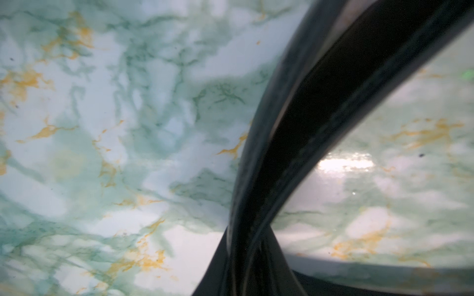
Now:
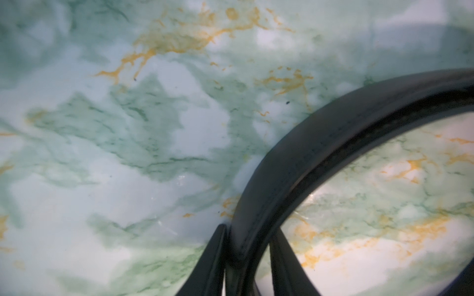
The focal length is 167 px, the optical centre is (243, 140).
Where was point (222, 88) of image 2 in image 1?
[340, 150]
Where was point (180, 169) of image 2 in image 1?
[293, 220]
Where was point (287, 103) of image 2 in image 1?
[421, 155]
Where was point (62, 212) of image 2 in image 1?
[198, 249]
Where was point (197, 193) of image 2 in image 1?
[308, 238]
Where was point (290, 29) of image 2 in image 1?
[436, 75]
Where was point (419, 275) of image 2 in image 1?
out of view
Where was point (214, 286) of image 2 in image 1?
on the gripper
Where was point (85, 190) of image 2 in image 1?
[214, 235]
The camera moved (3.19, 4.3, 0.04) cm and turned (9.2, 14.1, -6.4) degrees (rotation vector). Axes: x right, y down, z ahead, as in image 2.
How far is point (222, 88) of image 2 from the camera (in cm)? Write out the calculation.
In image 1: (340, 150)
Lens distortion: small
Without the rotation = (340, 150) rotated by (-9.2, -14.1, 6.4) degrees = (290, 183)
Disparity in y = 183 - 88 = 95 px
Pixels from centre = 183 - 140 = 43 px
Depth = (focal length * move down - pixels from centre * move ahead) / disparity = (167 * 4.3 - 43 * 0.04) / 95 = (718.1 - 1.72) / 95 = 716.38 / 95 = 7.5 cm
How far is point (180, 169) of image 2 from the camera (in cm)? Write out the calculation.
In image 1: (293, 220)
Lens distortion: small
Without the rotation = (293, 220) rotated by (-9.2, -14.1, 6.4) degrees = (242, 255)
Disparity in y = 255 - 169 = 86 px
Pixels from centre = 255 - 140 = 115 px
Depth = (focal length * move down - pixels from centre * move ahead) / disparity = (167 * 4.3 - 115 * 0.04) / 86 = (718.1 - 4.6) / 86 = 713.5 / 86 = 8.3 cm
